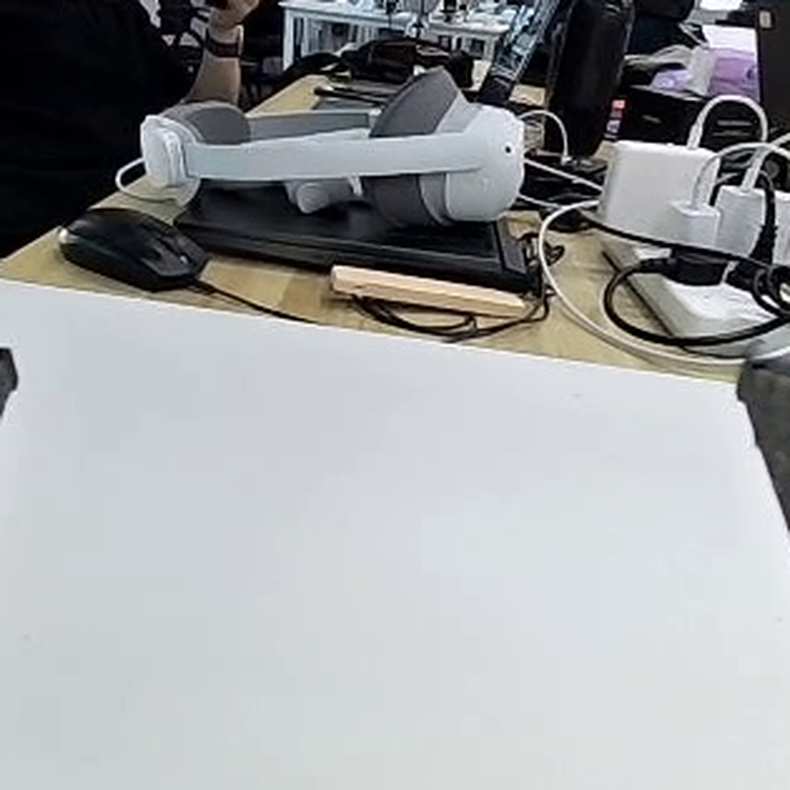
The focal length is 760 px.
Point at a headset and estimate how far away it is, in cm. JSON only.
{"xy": [440, 159], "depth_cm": 53.6}
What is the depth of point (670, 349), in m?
0.50
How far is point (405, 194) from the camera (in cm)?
55.2
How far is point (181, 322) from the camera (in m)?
0.45
